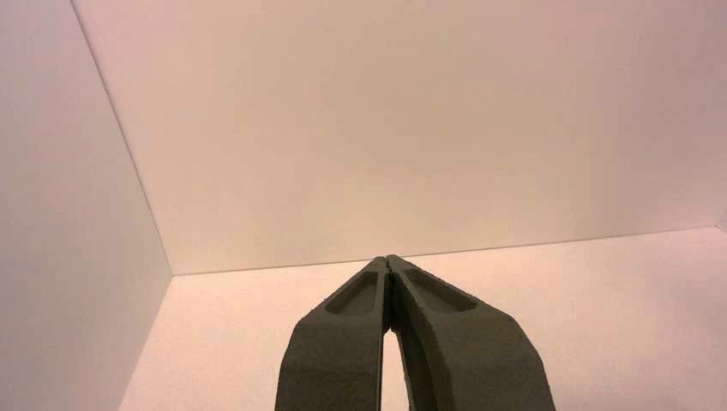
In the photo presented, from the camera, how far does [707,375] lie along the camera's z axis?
521mm

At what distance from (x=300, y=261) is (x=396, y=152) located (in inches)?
10.92

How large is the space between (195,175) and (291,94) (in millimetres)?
204

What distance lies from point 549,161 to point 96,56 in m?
0.71

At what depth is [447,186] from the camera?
649 millimetres

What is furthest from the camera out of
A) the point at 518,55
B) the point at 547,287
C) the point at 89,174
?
the point at 547,287

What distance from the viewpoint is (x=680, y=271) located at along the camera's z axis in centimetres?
68.8

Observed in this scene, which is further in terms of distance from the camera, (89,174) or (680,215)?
(680,215)

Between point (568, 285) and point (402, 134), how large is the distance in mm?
405

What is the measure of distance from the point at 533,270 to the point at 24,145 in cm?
76.1

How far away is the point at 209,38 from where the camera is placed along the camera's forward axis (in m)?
0.49

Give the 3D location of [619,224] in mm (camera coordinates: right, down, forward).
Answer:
(521, 33, 747)

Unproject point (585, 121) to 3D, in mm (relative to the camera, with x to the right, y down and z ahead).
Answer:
(369, -145, 610)

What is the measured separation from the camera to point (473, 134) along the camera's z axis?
601 millimetres

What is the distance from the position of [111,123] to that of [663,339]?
2.900 ft

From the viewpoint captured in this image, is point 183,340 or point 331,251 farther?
point 331,251

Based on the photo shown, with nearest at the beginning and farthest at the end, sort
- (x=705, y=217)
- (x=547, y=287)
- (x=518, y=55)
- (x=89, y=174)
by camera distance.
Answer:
(x=89, y=174) → (x=518, y=55) → (x=547, y=287) → (x=705, y=217)

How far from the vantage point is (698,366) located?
1.741ft

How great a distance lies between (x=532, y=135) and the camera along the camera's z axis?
61.4cm

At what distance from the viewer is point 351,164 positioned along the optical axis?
0.61m

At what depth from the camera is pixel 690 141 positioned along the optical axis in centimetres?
65.5

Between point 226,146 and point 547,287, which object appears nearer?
point 226,146

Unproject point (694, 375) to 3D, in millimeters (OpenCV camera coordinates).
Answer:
(470, 237, 521)
